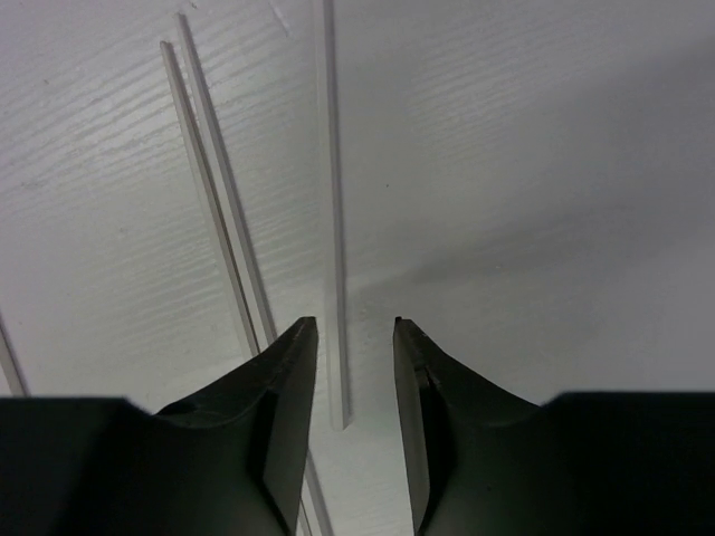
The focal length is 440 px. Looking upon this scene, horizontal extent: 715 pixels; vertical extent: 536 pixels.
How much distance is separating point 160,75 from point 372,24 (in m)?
0.073

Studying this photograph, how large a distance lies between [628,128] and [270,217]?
0.415 ft

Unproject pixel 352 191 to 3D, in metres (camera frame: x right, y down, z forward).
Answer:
(0.000, -0.027, 0.157)

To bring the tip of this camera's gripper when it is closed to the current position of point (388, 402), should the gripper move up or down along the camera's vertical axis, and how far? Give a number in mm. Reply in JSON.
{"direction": "down", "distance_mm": 36}

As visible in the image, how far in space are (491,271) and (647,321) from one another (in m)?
0.064

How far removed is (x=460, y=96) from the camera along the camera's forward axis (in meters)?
0.145

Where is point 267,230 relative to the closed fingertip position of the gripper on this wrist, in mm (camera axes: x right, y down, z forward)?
(-32, -34, 14)

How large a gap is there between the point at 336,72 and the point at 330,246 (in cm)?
6.0

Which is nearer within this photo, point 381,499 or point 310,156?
point 310,156

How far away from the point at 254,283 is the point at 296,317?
0.022 metres

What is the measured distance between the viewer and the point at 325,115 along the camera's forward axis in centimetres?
15.0

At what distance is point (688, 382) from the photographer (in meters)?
0.174

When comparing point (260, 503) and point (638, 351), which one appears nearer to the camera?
point (260, 503)

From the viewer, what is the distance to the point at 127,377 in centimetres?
18.7

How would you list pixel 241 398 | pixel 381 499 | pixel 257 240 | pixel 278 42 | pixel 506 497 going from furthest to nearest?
pixel 381 499
pixel 257 240
pixel 278 42
pixel 241 398
pixel 506 497

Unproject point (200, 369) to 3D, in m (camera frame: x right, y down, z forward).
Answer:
(-0.064, 0.043, 0.184)

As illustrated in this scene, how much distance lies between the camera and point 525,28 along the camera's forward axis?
5.43 inches

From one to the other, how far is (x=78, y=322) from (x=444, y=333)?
5.87 inches

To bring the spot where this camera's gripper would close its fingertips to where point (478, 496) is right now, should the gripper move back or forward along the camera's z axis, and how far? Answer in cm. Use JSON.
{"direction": "back", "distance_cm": 8.3}

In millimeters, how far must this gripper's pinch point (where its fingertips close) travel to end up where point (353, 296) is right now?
23

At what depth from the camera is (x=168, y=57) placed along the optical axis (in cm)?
14.5

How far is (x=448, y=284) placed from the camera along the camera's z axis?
6.54 inches

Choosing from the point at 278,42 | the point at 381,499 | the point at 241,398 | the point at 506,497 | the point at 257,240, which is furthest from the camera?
the point at 381,499

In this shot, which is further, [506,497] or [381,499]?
[381,499]

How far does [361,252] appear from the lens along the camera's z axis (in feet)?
0.539

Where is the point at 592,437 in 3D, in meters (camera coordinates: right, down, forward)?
(0.022, 0.016, 0.040)

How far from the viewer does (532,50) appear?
5.51 inches
